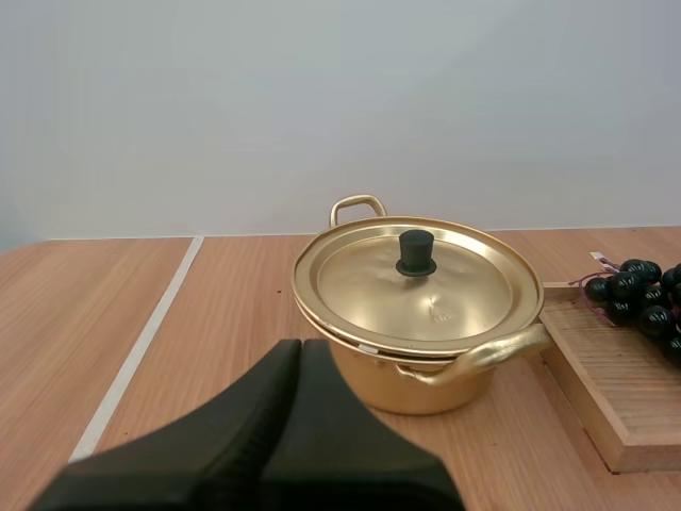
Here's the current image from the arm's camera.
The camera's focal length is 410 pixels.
<question>Taking depth into account, what's the distance between the surface at column 53, row 454 and the surface at column 485, row 227?
A: 46.0 cm
B: 24.5 cm</question>
<answer>A</answer>
<question>I need the actual distance from the surface at column 76, row 165 to the surface at column 106, row 306, not the on-screen one.
A: 11.4 cm
B: 17.5 cm
C: 27.0 cm</question>
<answer>B</answer>
<question>Please estimate how far the surface at column 167, row 219 lies from the surface at column 564, row 110.
A: 24.8 cm
B: 46.0 cm</question>
<answer>B</answer>
<question>From the camera, how far is the surface at column 106, row 306?
A: 17.7 cm
B: 3.8 cm
C: 38.2 cm
D: 8.2 cm</question>
<answer>C</answer>
<question>Work out how much farther the surface at column 564, row 110 lies from the camera than the surface at column 53, row 454 does.
A: 18.4 cm
B: 34.9 cm
C: 9.7 cm</question>
<answer>A</answer>
<question>Is the camera closer to the surface at column 543, row 55 than to the surface at column 485, row 227?
A: Yes
B: No</question>
<answer>A</answer>
